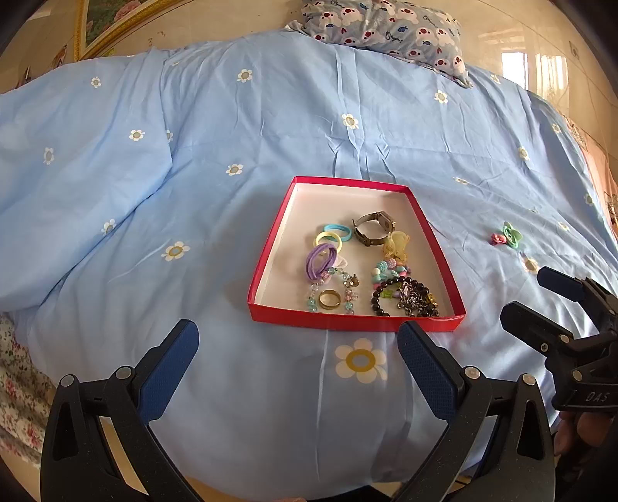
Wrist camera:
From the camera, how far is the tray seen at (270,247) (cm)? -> 28
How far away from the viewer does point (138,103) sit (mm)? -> 523
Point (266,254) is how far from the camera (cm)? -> 27
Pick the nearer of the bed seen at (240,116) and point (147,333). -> point (147,333)
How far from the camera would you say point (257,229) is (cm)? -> 37
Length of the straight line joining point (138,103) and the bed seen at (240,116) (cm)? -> 37
